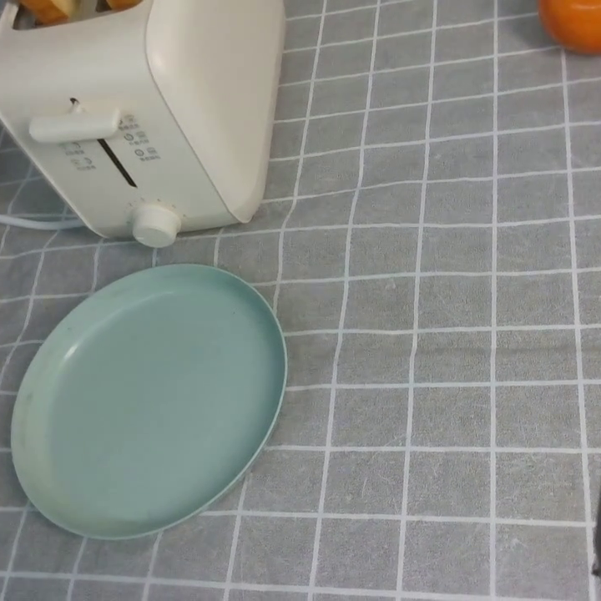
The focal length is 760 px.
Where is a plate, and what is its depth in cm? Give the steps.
Position in the image: (149, 401)
Opposite edges: (39, 511), (257, 292)
Apparent size = sqrt((257 - 39)^2 + (511 - 292)^2) = 309 px
Real size: about 19.3 cm
Depth = focal length * real size / apparent size = 760 * 19.3 / 309 = 47.5 cm
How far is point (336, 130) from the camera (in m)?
0.598
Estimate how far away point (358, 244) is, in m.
0.531
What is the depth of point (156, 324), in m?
0.536
